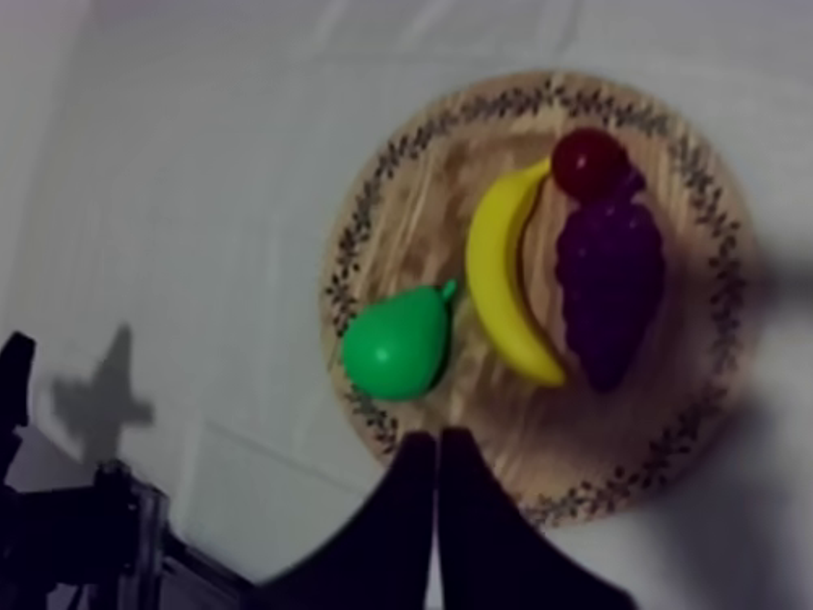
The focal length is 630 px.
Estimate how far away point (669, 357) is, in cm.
36.9
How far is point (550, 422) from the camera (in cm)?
39.8
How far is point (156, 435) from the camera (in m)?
0.552
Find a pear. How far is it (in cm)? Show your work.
Pixel: (398, 344)
Edges: (388, 399), (401, 293)
Span in pixels = √((401 - 388)² + (399 - 293)²) = 107 px
Real span ≈ 7.0 cm
Distance from the camera = focal length · real span / span in pixels = 630 · 7.0 / 107 = 41.2 cm
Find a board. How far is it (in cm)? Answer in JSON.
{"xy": [416, 211], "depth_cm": 45.7}
